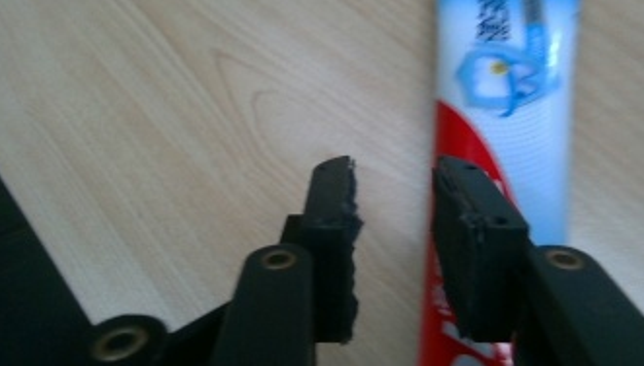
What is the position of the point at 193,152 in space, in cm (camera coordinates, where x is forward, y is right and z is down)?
(17.5, -5.1, -1.2)

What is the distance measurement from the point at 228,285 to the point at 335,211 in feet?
0.284

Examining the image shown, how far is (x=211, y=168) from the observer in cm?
17.1

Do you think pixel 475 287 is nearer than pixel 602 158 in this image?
Yes

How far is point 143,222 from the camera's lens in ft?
0.555

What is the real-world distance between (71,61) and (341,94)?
0.130m

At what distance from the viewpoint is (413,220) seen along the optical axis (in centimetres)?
14.8

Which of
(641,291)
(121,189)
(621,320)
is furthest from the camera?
(121,189)

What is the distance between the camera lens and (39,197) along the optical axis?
7.17 inches

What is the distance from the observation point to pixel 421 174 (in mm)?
153

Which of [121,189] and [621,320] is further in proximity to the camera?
[121,189]

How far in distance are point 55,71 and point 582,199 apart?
23.0cm

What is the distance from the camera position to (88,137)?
18.7 centimetres

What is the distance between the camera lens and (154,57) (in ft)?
0.639

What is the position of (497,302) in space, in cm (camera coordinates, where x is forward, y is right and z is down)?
(7.3, 3.1, 2.1)

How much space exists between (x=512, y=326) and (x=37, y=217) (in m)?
0.181

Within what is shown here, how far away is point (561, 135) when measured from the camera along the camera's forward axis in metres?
0.133
